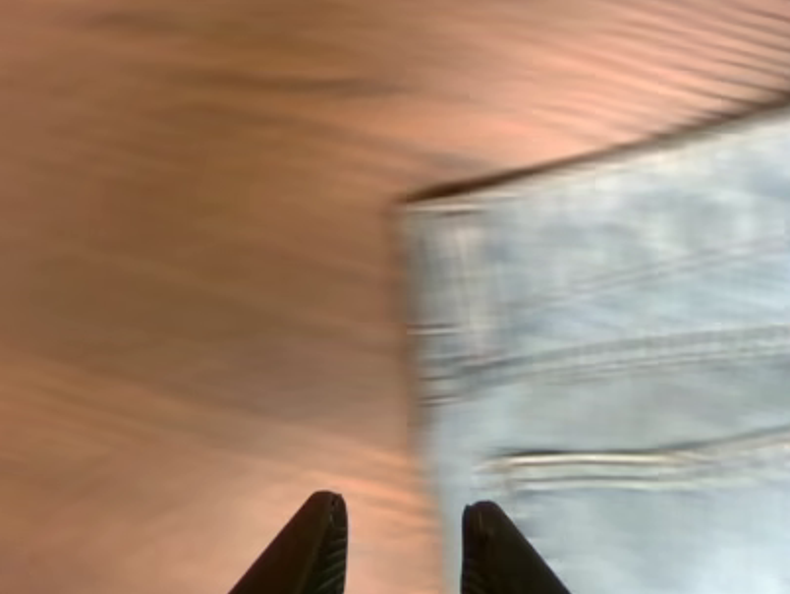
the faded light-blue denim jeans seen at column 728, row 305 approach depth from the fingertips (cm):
12.2
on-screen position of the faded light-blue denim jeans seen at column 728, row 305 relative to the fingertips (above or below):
above
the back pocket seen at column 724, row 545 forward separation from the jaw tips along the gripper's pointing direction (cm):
10.3
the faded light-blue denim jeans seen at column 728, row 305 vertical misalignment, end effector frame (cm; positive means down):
+2.4
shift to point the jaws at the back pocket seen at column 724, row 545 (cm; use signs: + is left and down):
(-11.9, +11.5)
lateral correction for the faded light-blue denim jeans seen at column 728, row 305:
right
